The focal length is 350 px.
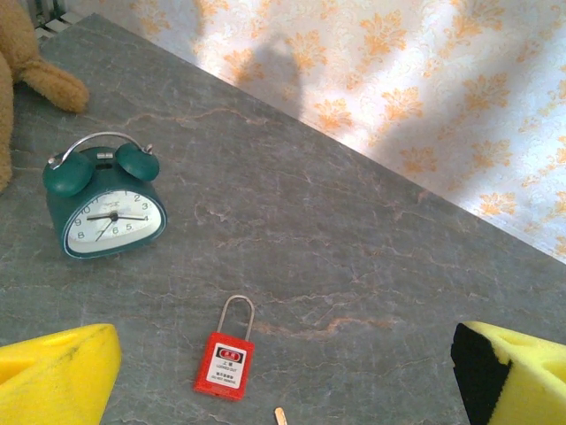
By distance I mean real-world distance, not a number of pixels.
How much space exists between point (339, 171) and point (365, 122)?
0.259 feet

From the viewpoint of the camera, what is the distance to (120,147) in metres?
0.275

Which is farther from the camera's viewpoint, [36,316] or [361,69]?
[361,69]

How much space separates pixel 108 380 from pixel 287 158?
1.304ft

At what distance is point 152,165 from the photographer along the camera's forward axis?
0.284 meters

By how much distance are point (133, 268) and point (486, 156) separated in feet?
1.528

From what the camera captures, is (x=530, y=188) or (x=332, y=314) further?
(x=530, y=188)

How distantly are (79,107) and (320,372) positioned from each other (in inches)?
14.77

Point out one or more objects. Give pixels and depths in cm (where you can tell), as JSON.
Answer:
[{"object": "brown teddy bear", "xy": [13, 80]}, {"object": "green alarm clock", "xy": [106, 205], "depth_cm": 27.9}]

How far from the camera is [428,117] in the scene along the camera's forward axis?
1.505ft

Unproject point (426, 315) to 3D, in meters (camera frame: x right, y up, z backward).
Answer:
(0.175, -0.121, -0.408)

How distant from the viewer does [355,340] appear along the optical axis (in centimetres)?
35.9

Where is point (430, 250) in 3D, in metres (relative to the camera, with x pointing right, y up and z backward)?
(0.206, -0.050, -0.471)

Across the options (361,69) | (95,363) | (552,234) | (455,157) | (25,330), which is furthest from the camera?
(552,234)

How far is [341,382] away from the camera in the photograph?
330mm

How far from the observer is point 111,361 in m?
0.093

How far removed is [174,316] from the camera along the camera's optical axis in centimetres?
30.9

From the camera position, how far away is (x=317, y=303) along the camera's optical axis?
367 mm
